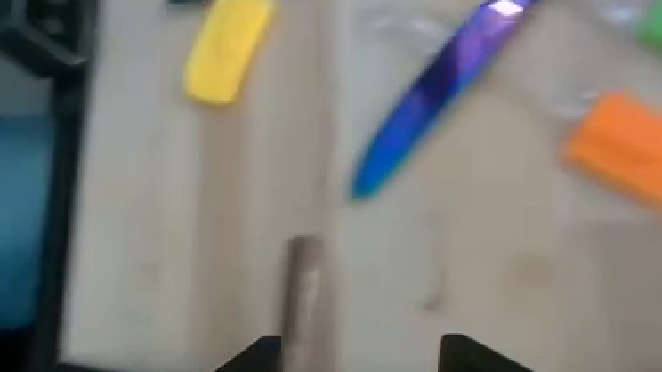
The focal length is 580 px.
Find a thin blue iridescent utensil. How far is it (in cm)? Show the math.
Position in the image: (484, 32)
Endpoints: (439, 50), (474, 80)
Span in pixels = √((474 − 439)² + (80 − 50)²) = 46 px
True span ≈ 2.1 cm
Depth = focal length × true span / span in pixels = 580 × 2.1 / 46 = 26.5 cm
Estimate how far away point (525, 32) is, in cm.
25.3
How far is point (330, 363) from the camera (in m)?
0.248
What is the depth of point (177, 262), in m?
0.280
